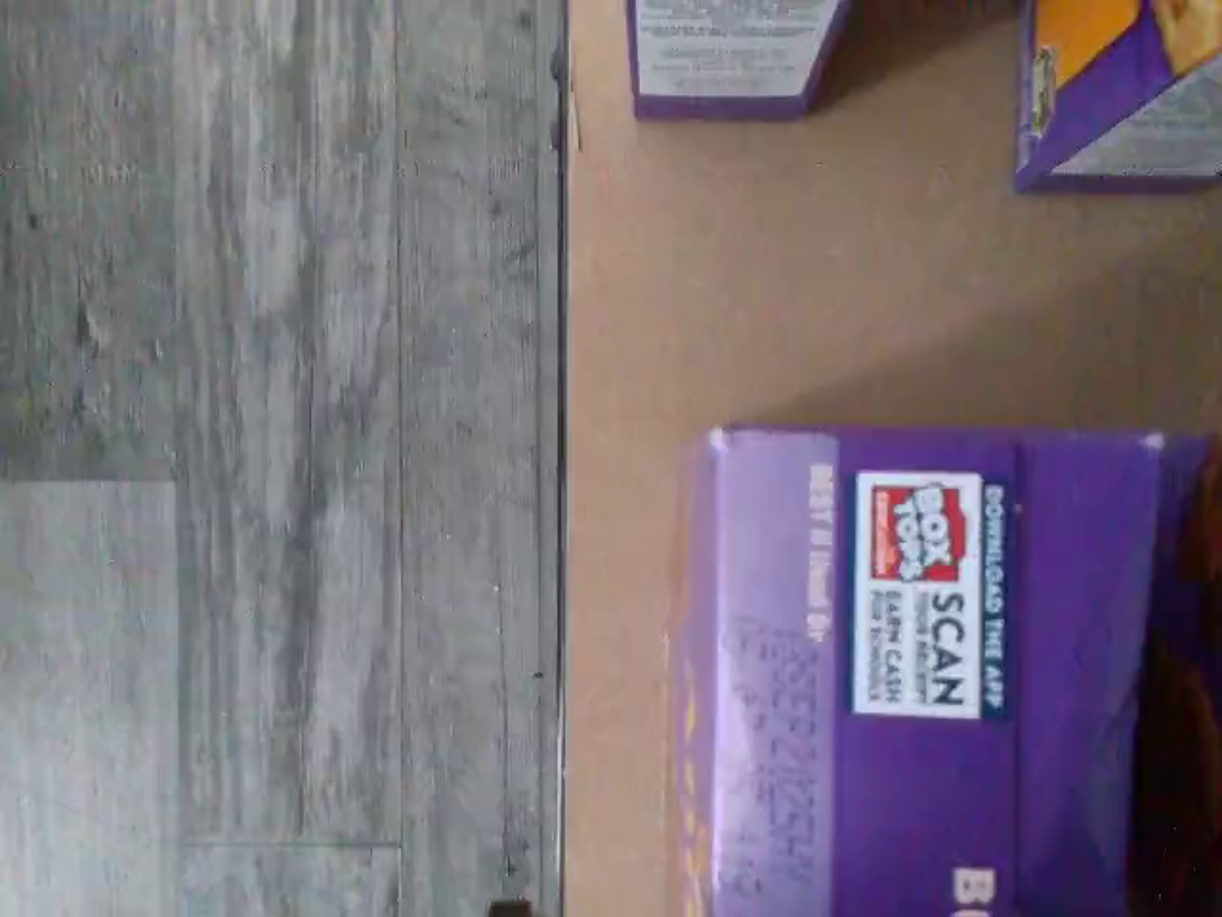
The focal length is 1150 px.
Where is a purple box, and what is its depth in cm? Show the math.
Position in the image: (728, 58)
Opposite edges: (631, 60), (825, 60)
Size in pixels = 825 - 631 = 194 px
Actual size ≈ 4.5 cm
Depth = focal length * actual size / size in pixels = 1150 * 4.5 / 194 = 26.7 cm
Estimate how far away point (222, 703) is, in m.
0.395
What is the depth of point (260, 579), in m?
0.394
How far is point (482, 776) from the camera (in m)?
0.394
